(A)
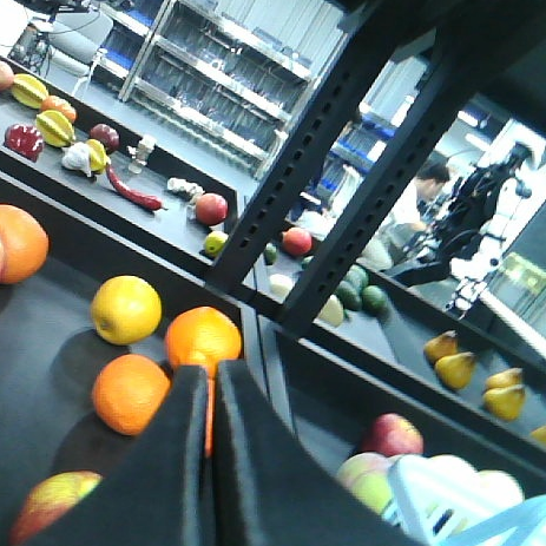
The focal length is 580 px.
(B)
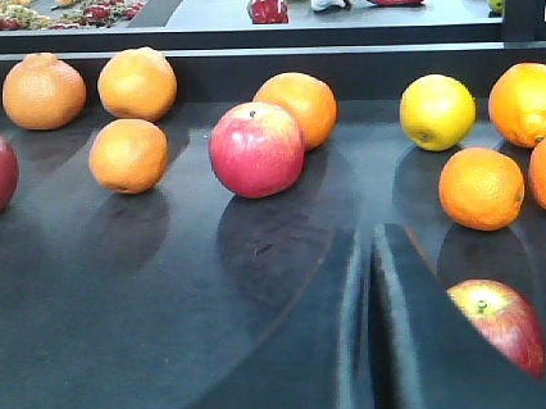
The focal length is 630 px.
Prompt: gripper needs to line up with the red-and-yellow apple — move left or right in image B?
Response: right

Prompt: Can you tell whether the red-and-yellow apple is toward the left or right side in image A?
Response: left

